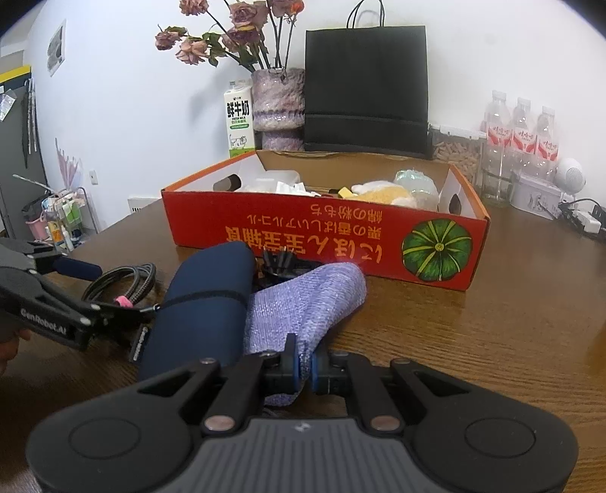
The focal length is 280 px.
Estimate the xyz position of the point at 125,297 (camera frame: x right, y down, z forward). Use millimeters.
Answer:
(-157, 21, 212)

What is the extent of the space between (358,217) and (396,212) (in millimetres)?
32

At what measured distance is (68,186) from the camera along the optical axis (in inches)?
53.62

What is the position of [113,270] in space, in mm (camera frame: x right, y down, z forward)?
(-207, -3, 255)

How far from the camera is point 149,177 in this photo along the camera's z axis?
1.01 metres

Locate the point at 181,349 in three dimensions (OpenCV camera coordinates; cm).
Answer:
(-6.6, 4.1, 13.9)

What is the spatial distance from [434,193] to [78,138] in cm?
183.0

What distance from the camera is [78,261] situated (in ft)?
0.73

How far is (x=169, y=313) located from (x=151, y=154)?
1.05 m

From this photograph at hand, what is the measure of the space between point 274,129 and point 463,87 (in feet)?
1.46

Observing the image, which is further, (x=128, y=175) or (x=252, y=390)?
(x=128, y=175)

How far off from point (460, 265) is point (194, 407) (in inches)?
8.71

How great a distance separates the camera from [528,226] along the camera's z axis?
34.9cm

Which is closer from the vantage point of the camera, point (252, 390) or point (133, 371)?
point (252, 390)

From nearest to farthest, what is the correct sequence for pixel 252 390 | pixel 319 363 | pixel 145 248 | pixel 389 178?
pixel 252 390 < pixel 319 363 < pixel 145 248 < pixel 389 178

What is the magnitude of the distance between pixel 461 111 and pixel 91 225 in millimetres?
2003

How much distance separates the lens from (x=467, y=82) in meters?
0.43

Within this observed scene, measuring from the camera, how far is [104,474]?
0.03 metres

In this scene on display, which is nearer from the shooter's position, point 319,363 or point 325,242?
point 319,363

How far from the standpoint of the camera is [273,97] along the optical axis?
0.52m

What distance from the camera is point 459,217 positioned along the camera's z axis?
0.19 metres

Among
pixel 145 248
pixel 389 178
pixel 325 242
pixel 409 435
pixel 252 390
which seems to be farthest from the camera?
pixel 389 178

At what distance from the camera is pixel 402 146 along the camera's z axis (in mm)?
484
